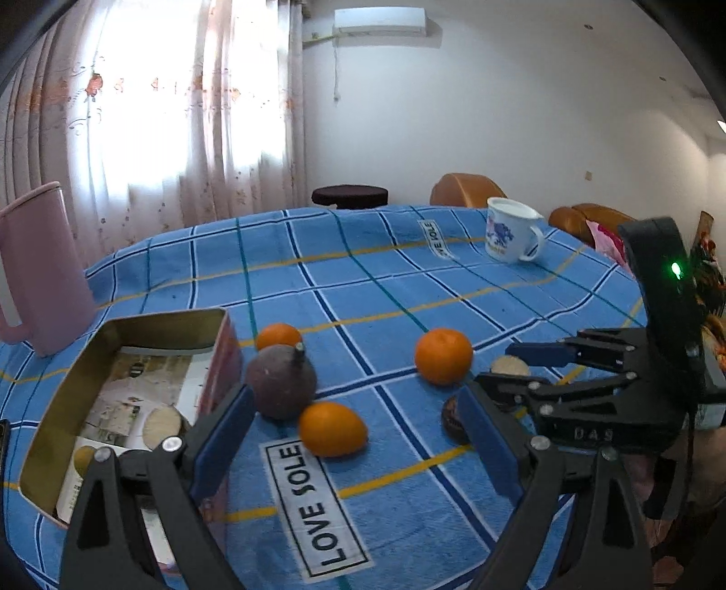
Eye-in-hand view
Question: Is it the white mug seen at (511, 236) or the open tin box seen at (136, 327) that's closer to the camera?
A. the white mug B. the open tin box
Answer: B.

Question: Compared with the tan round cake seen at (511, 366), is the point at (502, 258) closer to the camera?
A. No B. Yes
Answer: A.

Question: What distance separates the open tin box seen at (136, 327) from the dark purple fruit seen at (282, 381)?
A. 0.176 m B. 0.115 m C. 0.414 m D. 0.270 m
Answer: A.

